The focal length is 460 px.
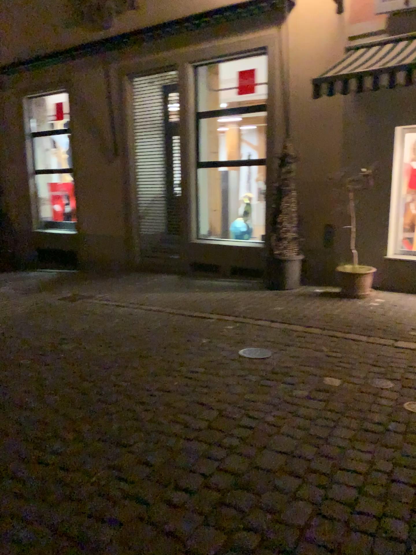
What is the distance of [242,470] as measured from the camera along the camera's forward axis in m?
2.32

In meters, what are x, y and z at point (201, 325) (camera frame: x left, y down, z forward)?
(0.06, 0.58, 4.91)

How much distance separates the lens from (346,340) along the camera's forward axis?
4.48 m

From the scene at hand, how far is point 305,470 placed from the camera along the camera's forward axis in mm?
2324

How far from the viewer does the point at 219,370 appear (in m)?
3.72

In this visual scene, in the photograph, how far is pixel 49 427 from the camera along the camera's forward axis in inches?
109

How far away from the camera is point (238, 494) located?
213cm

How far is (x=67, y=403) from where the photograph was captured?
122 inches

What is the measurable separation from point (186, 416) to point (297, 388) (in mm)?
920

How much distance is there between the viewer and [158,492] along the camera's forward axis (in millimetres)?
2143

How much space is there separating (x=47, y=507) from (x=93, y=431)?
68 cm

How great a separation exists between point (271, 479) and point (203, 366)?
1625mm

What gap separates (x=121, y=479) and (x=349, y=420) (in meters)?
1.47

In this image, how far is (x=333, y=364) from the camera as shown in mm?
3879

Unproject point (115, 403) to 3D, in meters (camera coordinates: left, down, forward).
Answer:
(0.63, 0.90, 3.11)

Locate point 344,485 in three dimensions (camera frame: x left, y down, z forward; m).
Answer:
(-0.66, 1.03, 2.20)
